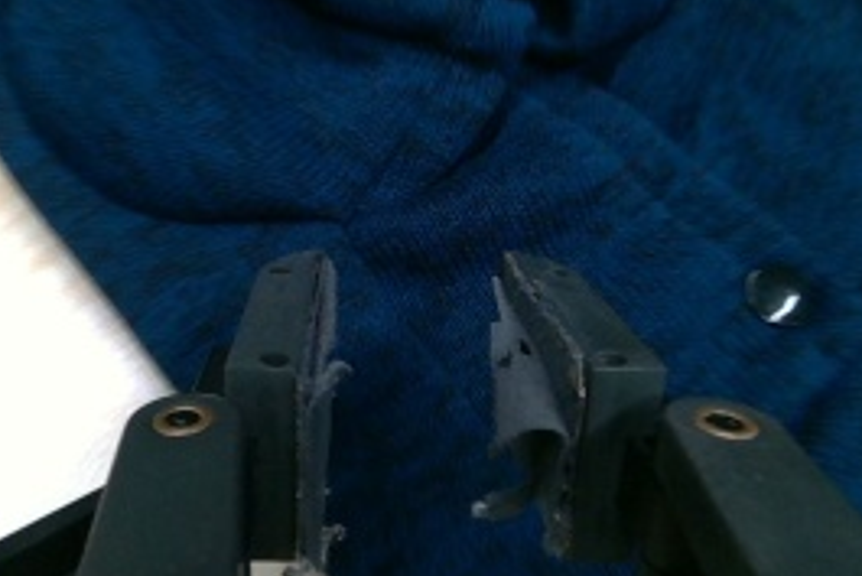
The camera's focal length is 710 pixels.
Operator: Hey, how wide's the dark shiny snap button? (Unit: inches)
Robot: 0.5 inches
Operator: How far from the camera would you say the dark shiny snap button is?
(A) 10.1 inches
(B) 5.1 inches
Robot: B
